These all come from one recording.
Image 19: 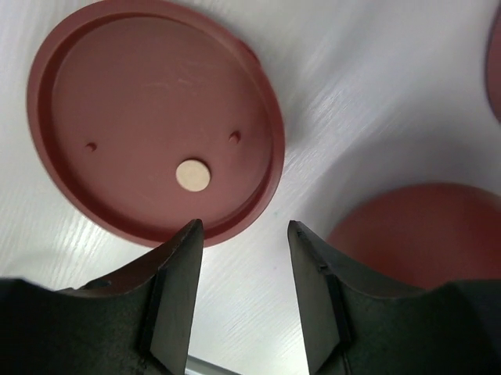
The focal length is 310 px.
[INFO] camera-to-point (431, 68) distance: 0.159 m
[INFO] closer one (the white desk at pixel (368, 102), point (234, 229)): the white desk at pixel (368, 102)
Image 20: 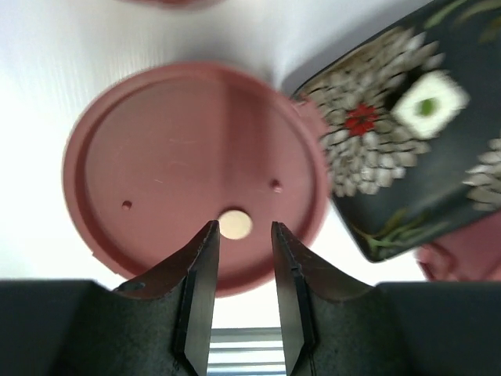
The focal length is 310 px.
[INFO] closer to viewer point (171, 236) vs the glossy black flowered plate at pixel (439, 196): point (171, 236)
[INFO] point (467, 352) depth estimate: 0.030 m
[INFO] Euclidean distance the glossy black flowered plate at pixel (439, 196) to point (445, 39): 0.135 m
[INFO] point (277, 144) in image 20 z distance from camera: 0.164 m
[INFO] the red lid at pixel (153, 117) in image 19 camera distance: 0.171 m
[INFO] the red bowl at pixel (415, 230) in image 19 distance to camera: 0.158 m
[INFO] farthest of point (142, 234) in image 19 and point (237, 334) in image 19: point (237, 334) in image 19
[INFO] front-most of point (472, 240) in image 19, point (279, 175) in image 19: point (472, 240) in image 19
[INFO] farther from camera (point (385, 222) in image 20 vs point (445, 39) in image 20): point (385, 222) in image 20
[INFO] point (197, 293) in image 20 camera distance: 0.078 m
